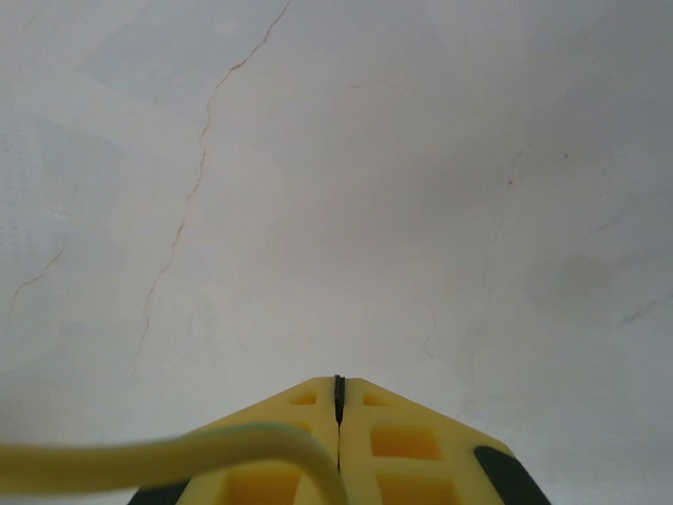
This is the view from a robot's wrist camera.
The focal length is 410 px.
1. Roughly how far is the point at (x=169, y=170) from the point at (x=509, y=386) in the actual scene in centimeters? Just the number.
21.8
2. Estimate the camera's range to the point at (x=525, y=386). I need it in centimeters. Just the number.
15.2
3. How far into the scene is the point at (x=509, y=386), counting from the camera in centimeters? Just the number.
15.5
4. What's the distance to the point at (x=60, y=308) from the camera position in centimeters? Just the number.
29.6
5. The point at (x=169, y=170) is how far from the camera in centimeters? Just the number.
25.2
